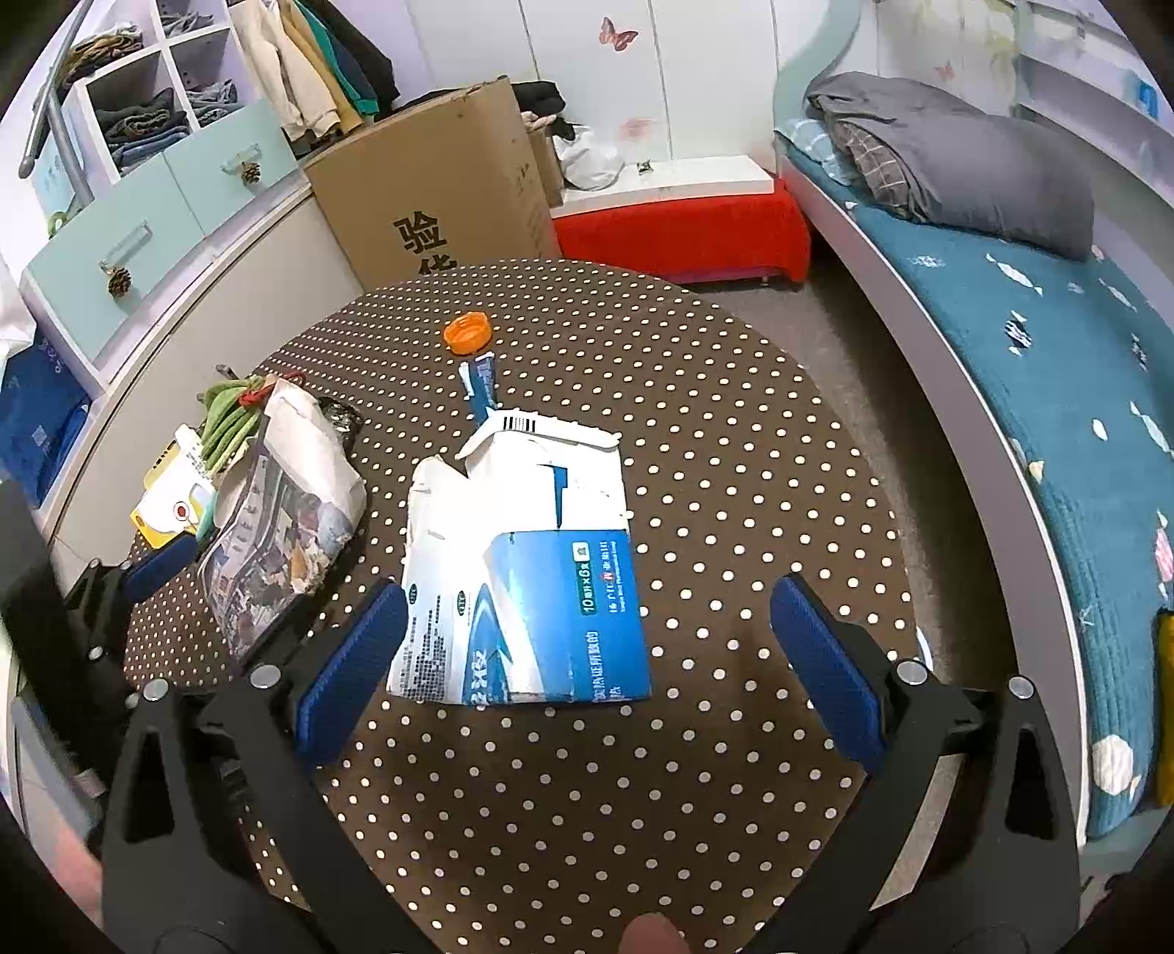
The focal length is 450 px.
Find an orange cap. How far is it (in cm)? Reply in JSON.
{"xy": [467, 332], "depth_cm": 27.0}
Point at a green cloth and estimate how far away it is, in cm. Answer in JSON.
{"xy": [365, 107], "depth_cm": 81.4}
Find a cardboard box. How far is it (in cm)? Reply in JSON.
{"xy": [540, 140], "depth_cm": 105.7}
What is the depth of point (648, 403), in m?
0.216
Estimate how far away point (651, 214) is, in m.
1.175
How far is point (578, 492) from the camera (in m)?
0.165
